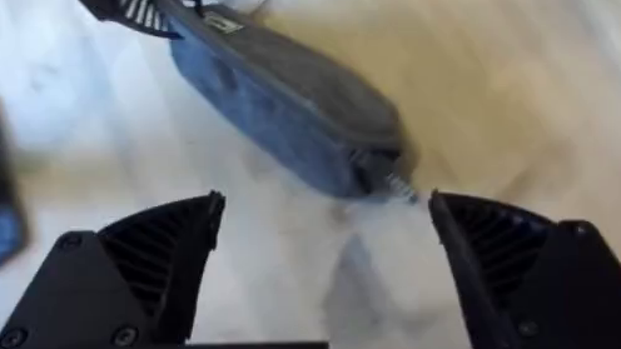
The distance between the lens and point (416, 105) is 346 mm.
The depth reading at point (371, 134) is 287 mm.
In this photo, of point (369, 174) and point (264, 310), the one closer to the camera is point (369, 174).
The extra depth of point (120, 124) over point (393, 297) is 133 mm.
